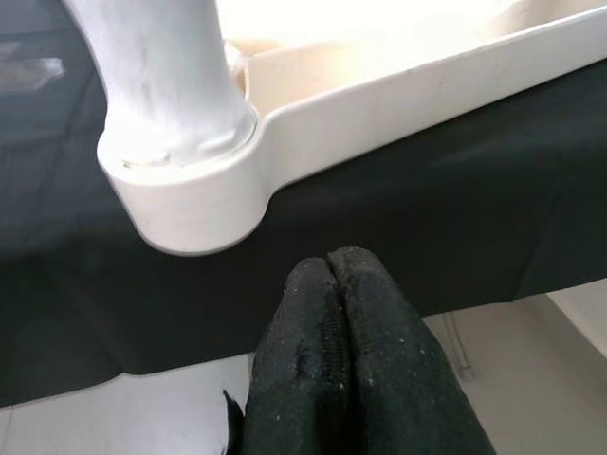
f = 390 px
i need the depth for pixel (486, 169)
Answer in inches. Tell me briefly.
9.2 in or so.
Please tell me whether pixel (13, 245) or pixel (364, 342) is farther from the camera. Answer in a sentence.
Pixel (13, 245) is further.
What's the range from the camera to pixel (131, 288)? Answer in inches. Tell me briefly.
Around 9.3 in.
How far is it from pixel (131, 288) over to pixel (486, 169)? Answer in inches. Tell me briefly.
Estimated: 9.0 in.
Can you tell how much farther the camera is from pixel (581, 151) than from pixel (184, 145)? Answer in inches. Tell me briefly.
Roughly 2.7 in.
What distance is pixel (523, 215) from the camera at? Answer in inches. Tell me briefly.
Around 10.3 in.
